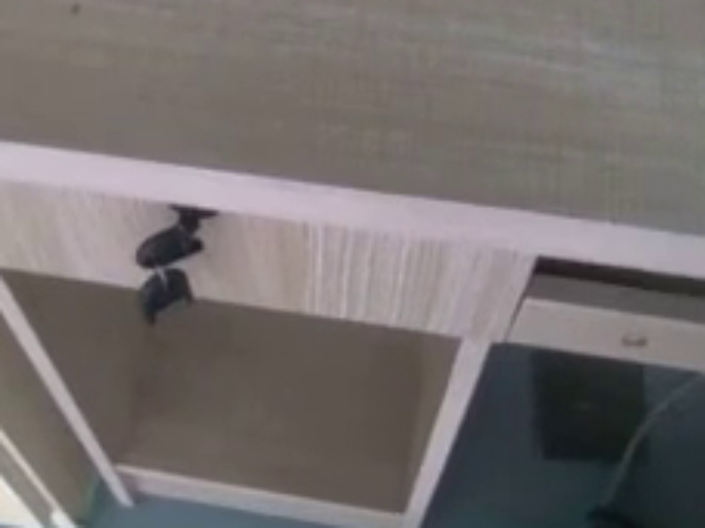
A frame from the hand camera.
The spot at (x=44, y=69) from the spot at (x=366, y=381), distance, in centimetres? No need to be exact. 64
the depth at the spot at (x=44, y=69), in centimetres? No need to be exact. 40
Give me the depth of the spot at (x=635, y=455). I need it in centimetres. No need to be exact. 111
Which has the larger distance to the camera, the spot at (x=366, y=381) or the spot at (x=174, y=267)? spot at (x=366, y=381)
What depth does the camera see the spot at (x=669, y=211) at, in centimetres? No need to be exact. 38
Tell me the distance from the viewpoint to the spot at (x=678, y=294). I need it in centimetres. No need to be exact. 49
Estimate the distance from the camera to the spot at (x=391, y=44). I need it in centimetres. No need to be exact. 41
